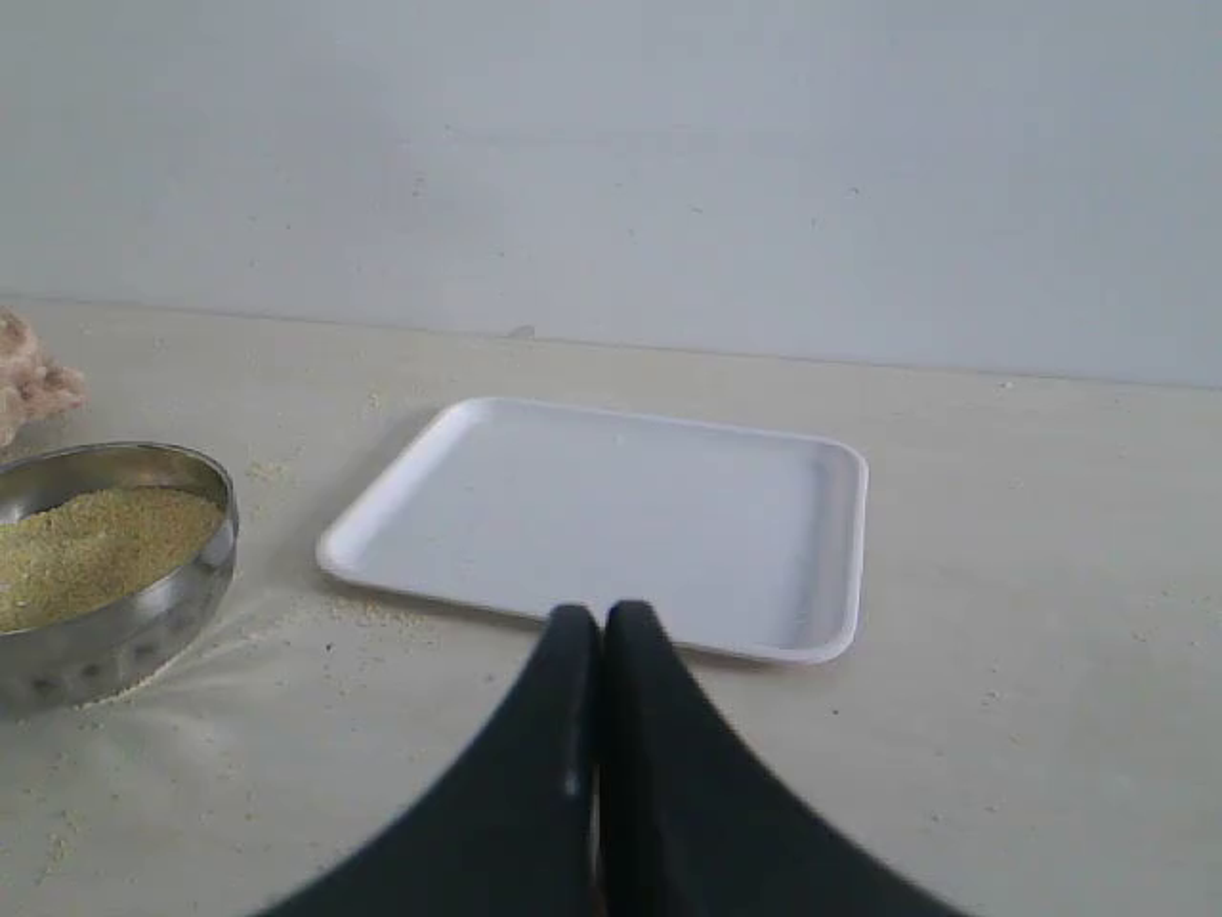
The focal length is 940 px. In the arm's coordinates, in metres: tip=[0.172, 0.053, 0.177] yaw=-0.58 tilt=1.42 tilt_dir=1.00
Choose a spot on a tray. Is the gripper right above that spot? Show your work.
Tray: pixel (520, 507)
Where the gripper would land: below the picture
Gap right in the picture ≈ -0.052 m
Gap up in the picture ≈ 0.342 m
Picture right, in the arm's axes = (cos(yaw), sin(yaw)) = (cos(-0.58), sin(-0.58)) = (0.836, -0.548)
Picture up, in the arm's axes = (-sin(yaw), cos(yaw)) = (0.548, 0.836)
Move = gap right × picture right + gap up × picture up = -0.052 × (0.836, -0.548) + 0.342 × (0.548, 0.836) = (0.144, 0.314) m
Target = tip + move = (0.172, 0.053) + (0.144, 0.314) = (0.316, 0.367) m
Distance to move = √(0.144² + 0.314²) = 0.345 m
Lined up (within 0.02 m)? 0.345 ≥ 0.02, so no
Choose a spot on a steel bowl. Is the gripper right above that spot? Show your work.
Steel bowl: pixel (79, 660)
Where the gripper would land: below the picture
Gap right in the picture ≈ -0.199 m
Gap up in the picture ≈ 0.177 m
Picture right, in the arm's axes = (cos(yaw), sin(yaw)) = (cos(-0.58), sin(-0.58)) = (0.836, -0.548)
Picture up, in the arm's axes = (-sin(yaw), cos(yaw)) = (0.548, 0.836)
Move = gap right × picture right + gap up × picture up = -0.199 × (0.836, -0.548) + 0.177 × (0.548, 0.836) = (-0.069, 0.257) m
Target = tip + move = (0.172, 0.053) + (-0.069, 0.257) = (0.103, 0.310) m
Distance to move = √((-0.069)² + 0.257²) = 0.266 m
Lined up (within 0.02 m)? 0.266 ≥ 0.02, so no
